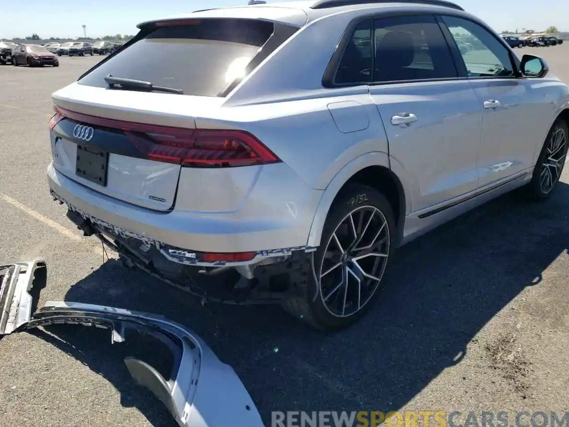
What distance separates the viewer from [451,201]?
3.67m

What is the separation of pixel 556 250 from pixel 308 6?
9.77 ft

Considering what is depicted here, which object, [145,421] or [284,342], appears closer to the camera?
[145,421]

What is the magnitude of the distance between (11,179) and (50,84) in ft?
46.3

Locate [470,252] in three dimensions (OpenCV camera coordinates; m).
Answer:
(1.58, 0.34, 4.17)

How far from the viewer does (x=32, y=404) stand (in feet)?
7.99

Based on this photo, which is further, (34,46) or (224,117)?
(34,46)

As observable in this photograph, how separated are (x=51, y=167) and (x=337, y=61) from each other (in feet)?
6.40

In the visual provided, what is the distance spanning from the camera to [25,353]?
2797 mm

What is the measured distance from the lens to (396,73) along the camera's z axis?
3201 mm

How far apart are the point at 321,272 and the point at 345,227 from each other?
0.31 metres

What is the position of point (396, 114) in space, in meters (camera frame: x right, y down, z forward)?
(0.68, -0.60, 2.98)

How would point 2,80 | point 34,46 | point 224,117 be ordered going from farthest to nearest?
1. point 34,46
2. point 2,80
3. point 224,117

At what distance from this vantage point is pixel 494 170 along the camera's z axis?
411 centimetres

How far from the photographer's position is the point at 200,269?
247 centimetres

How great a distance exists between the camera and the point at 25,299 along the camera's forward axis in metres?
3.08

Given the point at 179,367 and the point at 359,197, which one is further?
the point at 359,197

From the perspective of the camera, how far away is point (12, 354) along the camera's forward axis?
2.79 metres

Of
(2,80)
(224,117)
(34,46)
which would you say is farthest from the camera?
(34,46)

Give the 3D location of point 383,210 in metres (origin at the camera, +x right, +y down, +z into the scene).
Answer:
(0.62, -0.02, 3.05)

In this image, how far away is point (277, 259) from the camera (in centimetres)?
249

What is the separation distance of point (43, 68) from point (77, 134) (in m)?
30.0

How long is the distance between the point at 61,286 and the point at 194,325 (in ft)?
3.70
